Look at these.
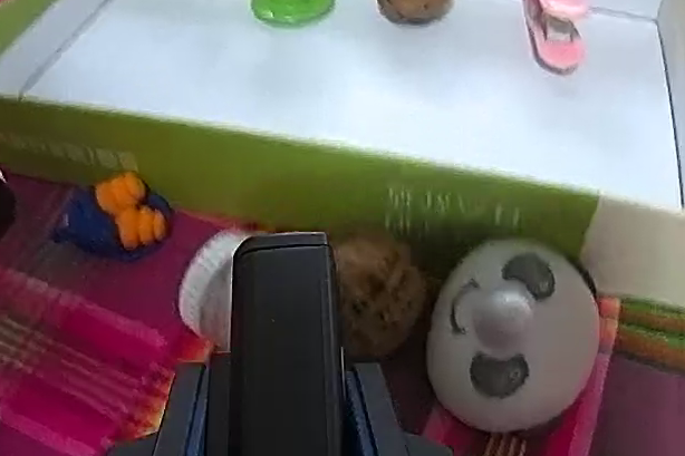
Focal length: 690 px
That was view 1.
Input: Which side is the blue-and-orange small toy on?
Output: Left.
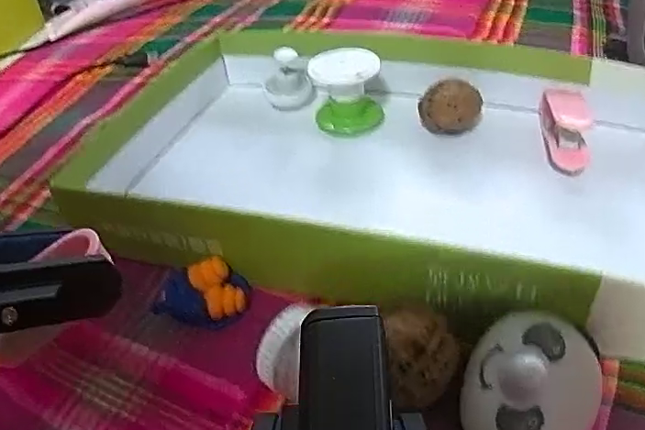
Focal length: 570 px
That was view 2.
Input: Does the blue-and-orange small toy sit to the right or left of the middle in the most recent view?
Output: Left.
